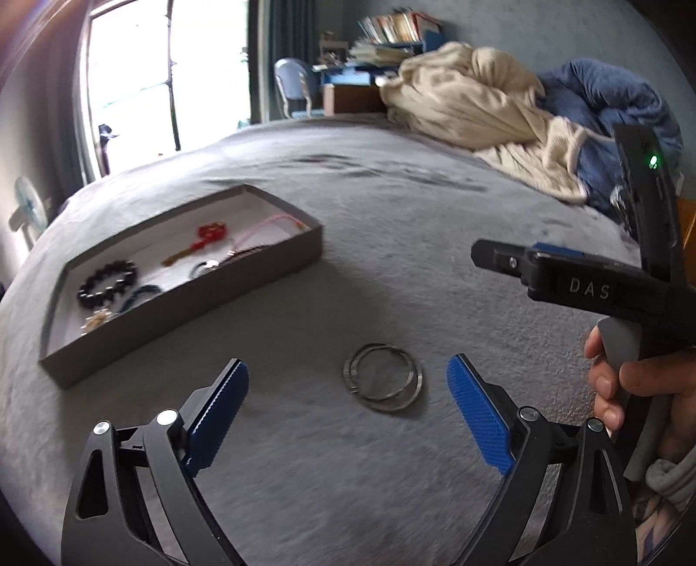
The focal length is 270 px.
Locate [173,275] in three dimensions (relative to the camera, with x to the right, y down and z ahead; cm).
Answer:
(-18.1, -1.3, 23.5)

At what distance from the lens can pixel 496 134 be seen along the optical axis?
27.72 inches

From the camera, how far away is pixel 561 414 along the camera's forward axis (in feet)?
0.40

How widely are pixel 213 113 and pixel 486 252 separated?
9.270 ft

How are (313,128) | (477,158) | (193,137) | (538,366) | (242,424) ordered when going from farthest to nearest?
(193,137), (313,128), (477,158), (538,366), (242,424)

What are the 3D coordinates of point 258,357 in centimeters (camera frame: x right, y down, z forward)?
(-6.1, 4.7, 16.9)

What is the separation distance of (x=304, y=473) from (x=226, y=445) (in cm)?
4.6

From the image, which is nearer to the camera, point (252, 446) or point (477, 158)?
point (252, 446)

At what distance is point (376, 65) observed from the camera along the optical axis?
1011 mm

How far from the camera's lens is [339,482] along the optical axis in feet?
0.34

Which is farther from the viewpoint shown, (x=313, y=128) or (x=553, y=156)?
(x=313, y=128)

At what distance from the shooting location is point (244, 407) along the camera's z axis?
13.8 centimetres

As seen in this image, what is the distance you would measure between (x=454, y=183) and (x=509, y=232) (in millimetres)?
205

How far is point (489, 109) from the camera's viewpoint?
65.1cm

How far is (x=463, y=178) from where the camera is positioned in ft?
1.78

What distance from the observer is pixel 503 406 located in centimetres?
7.1

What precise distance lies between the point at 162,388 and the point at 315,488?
0.393 ft

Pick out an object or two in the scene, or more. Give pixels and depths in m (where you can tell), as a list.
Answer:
- black bead bracelet (108, 283)
- red knot charm (212, 232): 0.289 m
- grey tray (209, 305): 0.196 m
- blue duvet (609, 100)
- cream blanket (479, 100): 0.664 m
